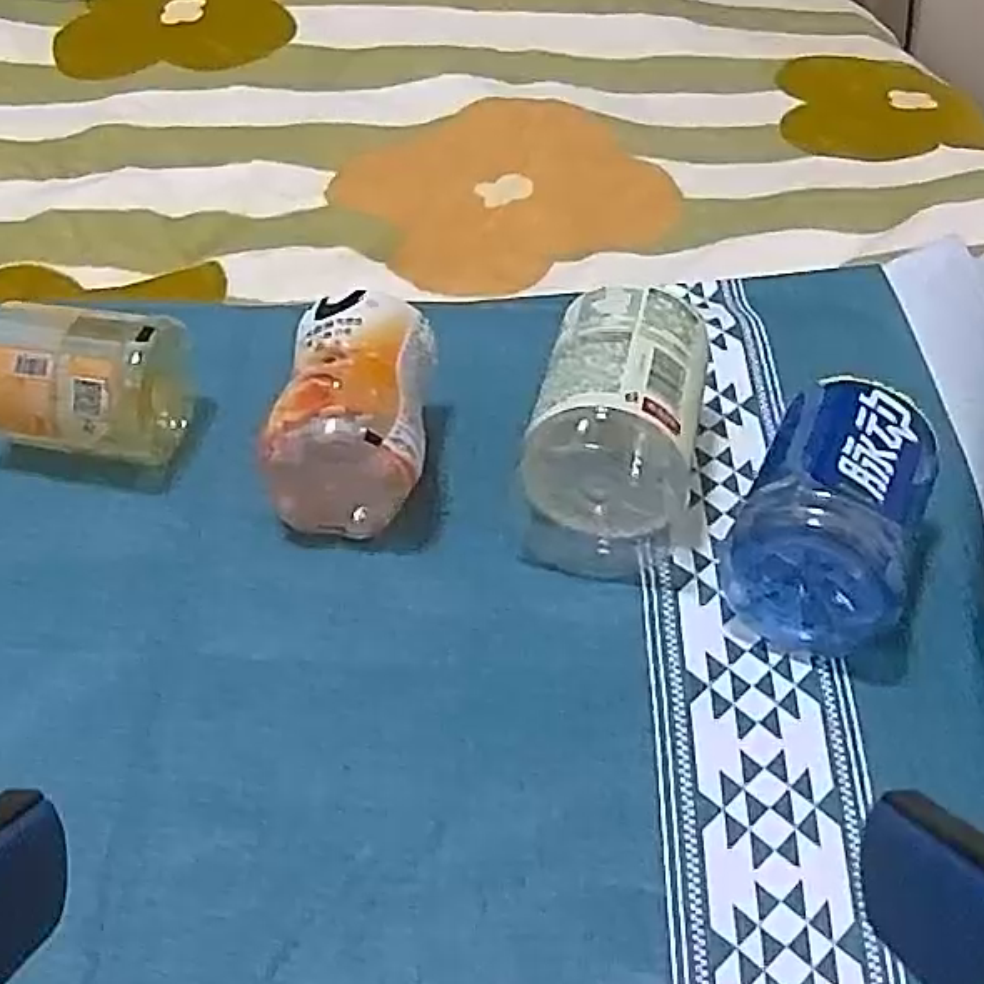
Pushing the blue label at (859, 436) rightward: does that bring it nearer the image centre? Format: JSON
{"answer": "no"}
Which way, right or left, should the blue label at (859, 436) be pushed, as seen from the camera, to bring it to the middle of the picture? Format: JSON
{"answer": "left"}
